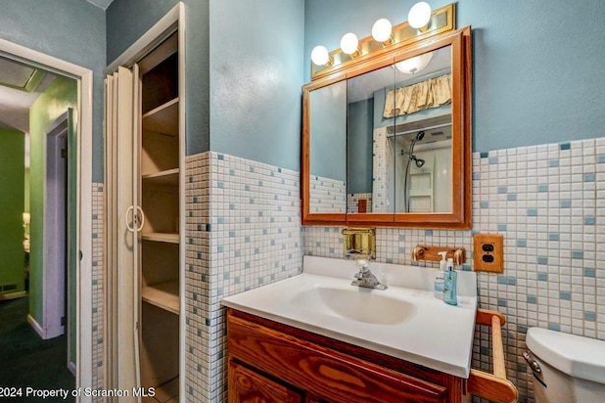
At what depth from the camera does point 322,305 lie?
1.15 meters

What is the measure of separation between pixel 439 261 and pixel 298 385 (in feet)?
2.30

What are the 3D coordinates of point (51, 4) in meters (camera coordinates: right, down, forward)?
(-1.26, -0.99, 1.29)

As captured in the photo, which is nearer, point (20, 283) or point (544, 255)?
point (544, 255)

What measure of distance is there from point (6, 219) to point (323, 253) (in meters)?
4.14

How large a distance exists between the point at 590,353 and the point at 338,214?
0.92 meters

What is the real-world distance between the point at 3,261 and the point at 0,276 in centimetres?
18

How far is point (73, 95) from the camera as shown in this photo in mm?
1699

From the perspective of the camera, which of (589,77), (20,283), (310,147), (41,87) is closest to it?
(589,77)

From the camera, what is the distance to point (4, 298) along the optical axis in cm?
326

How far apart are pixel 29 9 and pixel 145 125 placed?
67 centimetres

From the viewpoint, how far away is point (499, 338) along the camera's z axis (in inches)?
29.5

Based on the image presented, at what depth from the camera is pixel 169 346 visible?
1599mm

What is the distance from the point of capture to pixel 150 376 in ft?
4.86

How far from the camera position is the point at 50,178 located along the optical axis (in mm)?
2284

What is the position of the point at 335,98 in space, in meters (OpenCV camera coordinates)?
(0.17, -0.54, 1.36)

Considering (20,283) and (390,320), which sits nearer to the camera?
(390,320)

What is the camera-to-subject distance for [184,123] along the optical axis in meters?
1.07

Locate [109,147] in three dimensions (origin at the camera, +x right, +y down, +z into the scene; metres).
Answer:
(-1.05, -0.29, 1.39)

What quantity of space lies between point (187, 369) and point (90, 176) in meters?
1.13

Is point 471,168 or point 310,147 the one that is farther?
point 310,147

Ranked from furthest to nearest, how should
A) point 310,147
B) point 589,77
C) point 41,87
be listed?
point 41,87
point 310,147
point 589,77

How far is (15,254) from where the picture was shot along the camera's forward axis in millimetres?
3301
